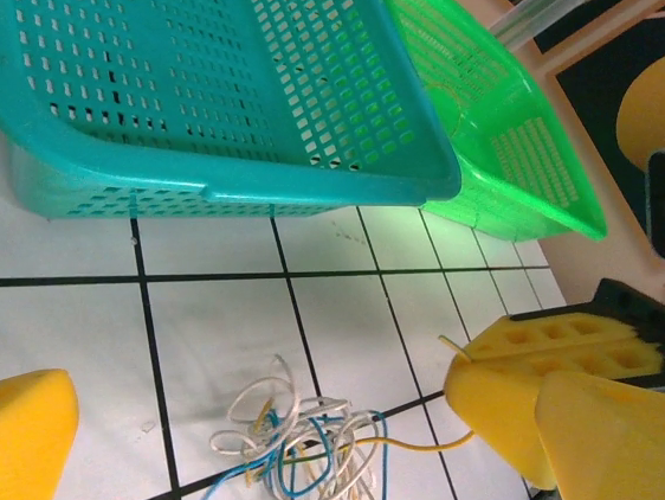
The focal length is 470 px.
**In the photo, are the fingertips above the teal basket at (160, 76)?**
No.

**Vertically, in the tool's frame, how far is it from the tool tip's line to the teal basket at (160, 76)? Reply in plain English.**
Nudge it 23 mm up.

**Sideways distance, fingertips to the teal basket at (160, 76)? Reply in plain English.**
Around 93 mm left.

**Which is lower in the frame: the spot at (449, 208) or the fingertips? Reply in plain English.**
In the frame, the fingertips appear lower than the spot at (449, 208).

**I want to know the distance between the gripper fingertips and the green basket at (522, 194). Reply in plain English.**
I'd put it at 345 mm.

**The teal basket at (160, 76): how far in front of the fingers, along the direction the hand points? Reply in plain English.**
246 mm.

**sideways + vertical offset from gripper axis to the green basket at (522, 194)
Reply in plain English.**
It's 180 mm right and 76 mm down.

